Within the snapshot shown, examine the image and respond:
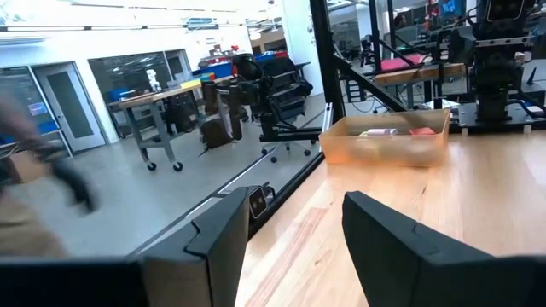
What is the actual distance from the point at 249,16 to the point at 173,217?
4659mm

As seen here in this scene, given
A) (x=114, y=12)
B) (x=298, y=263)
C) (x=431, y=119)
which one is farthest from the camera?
(x=114, y=12)

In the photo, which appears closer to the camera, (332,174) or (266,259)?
(266,259)

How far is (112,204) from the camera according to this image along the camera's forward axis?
118.58 inches

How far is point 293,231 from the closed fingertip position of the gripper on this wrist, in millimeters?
340

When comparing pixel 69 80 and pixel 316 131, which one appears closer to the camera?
pixel 316 131

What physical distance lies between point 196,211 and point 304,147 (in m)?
1.566

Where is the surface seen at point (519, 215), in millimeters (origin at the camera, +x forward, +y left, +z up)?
(353, -319, -82)

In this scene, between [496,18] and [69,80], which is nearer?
[496,18]

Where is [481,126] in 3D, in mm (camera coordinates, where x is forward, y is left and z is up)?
(609, -466, 55)

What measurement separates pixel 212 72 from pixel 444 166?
404.0 centimetres

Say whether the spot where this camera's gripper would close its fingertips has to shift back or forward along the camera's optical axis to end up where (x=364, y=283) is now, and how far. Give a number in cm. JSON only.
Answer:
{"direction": "back", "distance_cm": 2.5}

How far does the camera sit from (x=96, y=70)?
503.2 cm

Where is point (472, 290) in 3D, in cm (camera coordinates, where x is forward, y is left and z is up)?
(4.4, -3.2, -2.2)

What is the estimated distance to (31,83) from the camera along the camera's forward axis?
4.595 m

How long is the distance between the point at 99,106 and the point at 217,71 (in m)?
2.629

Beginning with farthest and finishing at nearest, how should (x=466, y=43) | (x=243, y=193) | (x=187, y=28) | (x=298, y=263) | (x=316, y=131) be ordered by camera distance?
1. (x=187, y=28)
2. (x=316, y=131)
3. (x=466, y=43)
4. (x=298, y=263)
5. (x=243, y=193)

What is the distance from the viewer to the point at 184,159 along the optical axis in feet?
13.352

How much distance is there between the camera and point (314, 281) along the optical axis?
0.325 m

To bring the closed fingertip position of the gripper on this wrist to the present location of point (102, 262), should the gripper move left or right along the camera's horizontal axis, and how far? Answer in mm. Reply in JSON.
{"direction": "left", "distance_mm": 32}

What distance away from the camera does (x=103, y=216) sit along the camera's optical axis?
2760 millimetres

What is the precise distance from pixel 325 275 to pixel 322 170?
0.320 meters

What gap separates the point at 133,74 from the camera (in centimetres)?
528.0

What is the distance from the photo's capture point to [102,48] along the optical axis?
16.430 feet

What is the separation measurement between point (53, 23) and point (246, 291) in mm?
5762

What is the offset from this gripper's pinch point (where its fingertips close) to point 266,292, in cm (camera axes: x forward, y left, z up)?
(21.6, 1.7, -14.9)

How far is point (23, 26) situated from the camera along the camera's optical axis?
4.180 metres
